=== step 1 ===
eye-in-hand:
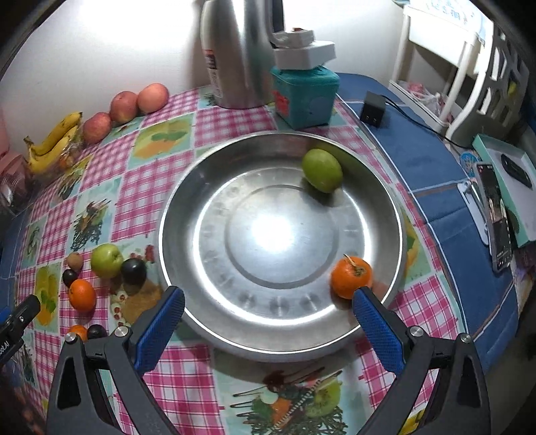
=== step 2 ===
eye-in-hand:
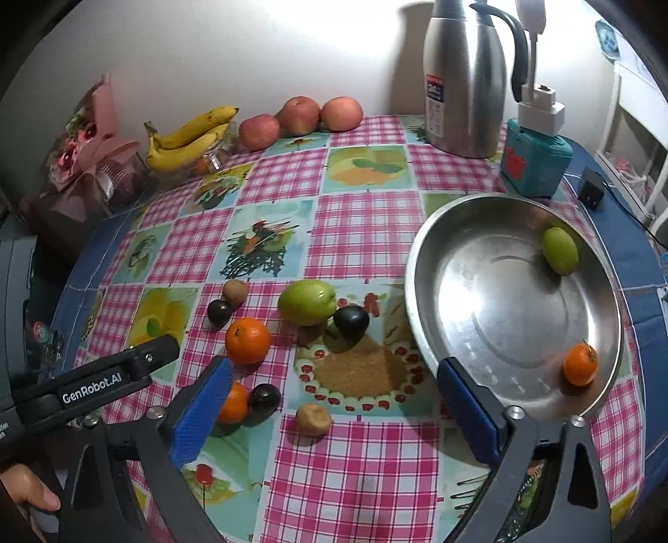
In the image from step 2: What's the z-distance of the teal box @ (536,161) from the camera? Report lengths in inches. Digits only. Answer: 7.8
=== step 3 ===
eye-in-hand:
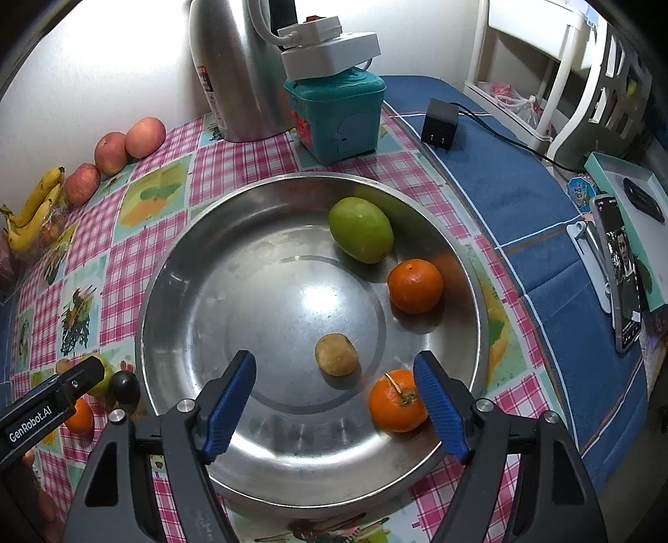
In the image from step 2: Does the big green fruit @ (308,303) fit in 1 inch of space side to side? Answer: no
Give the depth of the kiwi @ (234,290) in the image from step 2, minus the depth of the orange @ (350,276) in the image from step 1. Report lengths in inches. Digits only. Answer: 3.2
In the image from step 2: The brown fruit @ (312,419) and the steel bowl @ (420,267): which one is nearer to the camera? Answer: brown fruit
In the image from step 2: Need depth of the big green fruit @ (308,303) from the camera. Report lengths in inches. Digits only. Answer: 7.5
